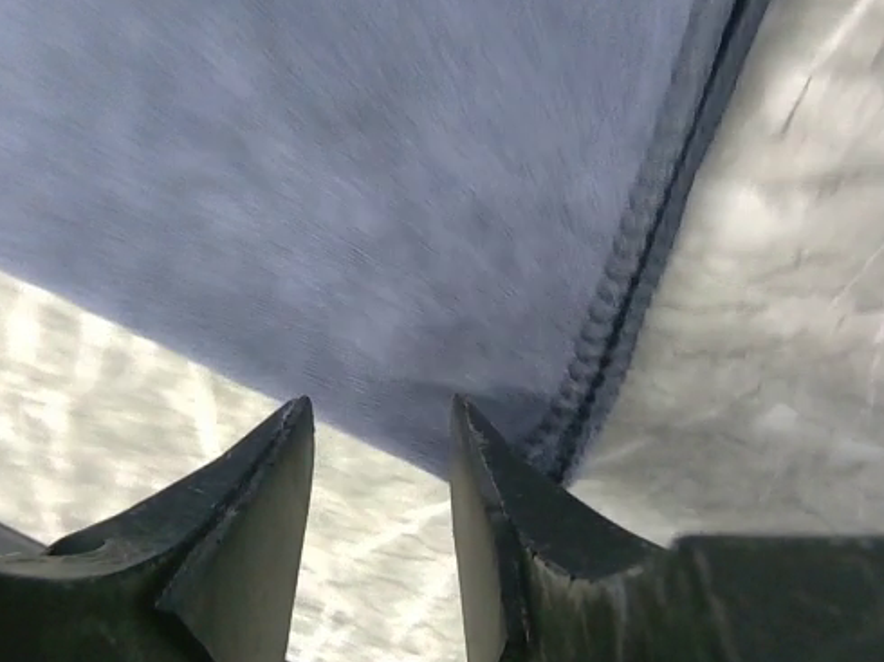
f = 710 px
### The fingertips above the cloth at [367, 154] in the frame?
No.

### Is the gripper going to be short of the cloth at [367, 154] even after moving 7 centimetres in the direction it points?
No.

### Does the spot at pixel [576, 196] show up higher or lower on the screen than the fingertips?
Higher.

